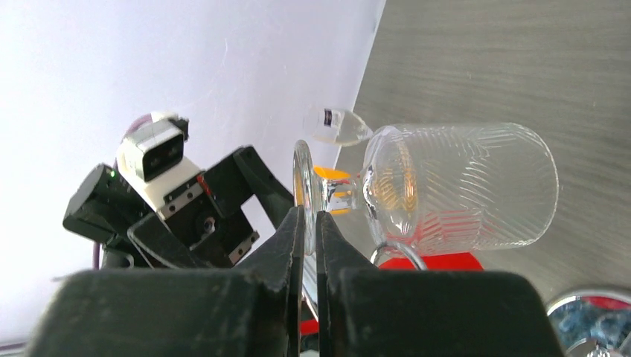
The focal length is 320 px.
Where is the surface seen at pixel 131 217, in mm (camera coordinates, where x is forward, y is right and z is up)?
(321, -187, -38)

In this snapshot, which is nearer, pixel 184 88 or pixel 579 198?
pixel 579 198

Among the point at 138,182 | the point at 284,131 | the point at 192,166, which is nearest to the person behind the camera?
the point at 138,182

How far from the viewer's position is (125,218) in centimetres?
31.9

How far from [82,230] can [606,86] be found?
57.3cm

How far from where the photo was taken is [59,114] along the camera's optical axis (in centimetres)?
57.8

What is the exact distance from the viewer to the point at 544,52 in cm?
41.0

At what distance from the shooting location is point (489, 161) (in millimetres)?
141

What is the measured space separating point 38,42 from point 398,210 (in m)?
0.676

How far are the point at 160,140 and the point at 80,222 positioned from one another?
0.138 m

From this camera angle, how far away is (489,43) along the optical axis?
476mm

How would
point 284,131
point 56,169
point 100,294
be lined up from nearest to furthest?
point 100,294
point 56,169
point 284,131

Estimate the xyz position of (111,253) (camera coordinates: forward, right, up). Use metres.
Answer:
(0.339, -0.219, -0.079)

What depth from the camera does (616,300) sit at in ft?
1.066

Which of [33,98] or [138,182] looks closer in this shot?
[138,182]

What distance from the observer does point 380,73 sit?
0.688 m

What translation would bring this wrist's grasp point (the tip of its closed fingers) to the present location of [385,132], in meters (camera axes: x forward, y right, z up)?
(0.005, 0.036, 0.040)

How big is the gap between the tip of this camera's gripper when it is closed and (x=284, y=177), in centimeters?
69.3

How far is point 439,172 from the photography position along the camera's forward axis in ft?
0.452

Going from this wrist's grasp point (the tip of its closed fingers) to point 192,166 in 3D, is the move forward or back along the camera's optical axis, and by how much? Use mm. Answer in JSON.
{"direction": "forward", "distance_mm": 154}

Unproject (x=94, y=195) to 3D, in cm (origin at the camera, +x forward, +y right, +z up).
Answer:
(30.1, -21.0, -1.5)

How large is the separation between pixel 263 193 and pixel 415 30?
0.479 metres

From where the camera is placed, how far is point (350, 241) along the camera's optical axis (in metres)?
0.717

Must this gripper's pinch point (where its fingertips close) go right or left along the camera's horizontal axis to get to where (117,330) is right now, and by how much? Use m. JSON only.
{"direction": "left", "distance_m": 0.016}

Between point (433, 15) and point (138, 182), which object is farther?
point (433, 15)

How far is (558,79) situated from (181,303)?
1.624 ft

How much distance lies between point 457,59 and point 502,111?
129mm
